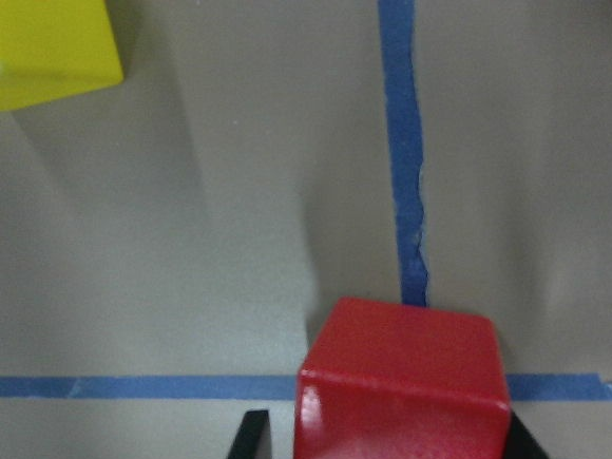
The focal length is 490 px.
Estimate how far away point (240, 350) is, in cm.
17.6
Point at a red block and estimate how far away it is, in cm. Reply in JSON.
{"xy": [398, 407], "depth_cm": 11.5}
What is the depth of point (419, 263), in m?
0.154
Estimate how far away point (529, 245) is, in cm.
14.6
